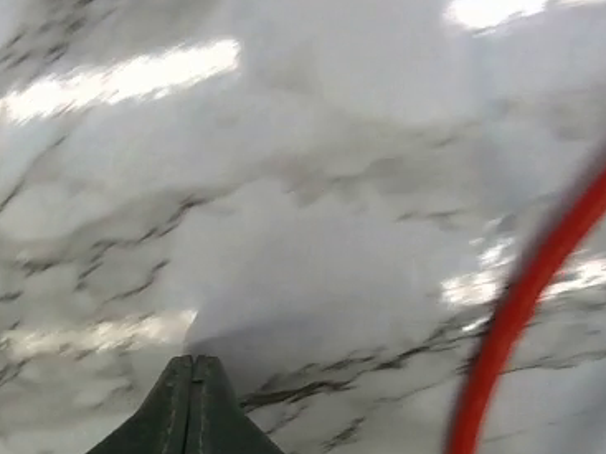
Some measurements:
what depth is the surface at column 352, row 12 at 5.0 in
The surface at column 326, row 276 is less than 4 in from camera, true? nope
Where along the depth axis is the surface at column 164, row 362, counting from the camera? 5.8 in
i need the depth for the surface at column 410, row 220 5.4 in
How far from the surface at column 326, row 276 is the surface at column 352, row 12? 2.1 in
